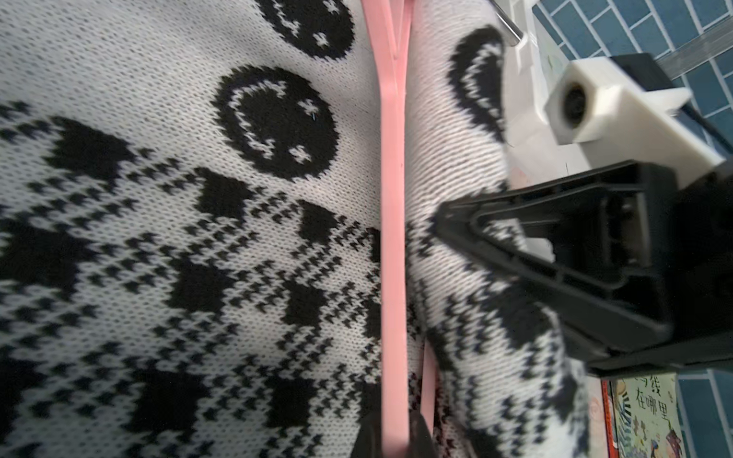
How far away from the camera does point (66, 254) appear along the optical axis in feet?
0.367

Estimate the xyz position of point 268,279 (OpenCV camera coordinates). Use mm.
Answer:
(-41, 20, 142)

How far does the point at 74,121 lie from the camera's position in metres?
0.122

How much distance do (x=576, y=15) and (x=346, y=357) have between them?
698 millimetres

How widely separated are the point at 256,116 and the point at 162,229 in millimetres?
65

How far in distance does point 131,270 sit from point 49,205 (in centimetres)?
3.0

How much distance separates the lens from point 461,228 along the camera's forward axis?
12.0 cm

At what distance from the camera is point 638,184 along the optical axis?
9.8 cm

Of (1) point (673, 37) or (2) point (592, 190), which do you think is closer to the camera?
(2) point (592, 190)

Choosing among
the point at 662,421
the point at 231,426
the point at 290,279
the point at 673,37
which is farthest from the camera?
the point at 673,37

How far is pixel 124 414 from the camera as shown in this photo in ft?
0.355

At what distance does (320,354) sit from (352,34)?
7.40 inches

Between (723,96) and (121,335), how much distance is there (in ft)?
2.577

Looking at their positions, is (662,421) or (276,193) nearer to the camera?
(276,193)

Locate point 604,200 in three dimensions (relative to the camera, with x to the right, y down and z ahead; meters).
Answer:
(0.084, -0.009, 0.106)

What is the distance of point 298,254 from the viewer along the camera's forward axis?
0.152 meters

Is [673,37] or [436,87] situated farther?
[673,37]

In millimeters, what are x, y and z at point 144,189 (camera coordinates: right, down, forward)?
(-81, -14, 127)

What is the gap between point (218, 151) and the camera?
0.146 meters

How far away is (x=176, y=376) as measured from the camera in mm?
117

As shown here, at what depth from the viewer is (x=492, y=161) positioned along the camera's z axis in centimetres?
12.8

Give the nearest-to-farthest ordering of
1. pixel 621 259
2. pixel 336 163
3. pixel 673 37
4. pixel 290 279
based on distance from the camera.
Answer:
1. pixel 621 259
2. pixel 290 279
3. pixel 336 163
4. pixel 673 37

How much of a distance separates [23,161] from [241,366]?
0.307 ft
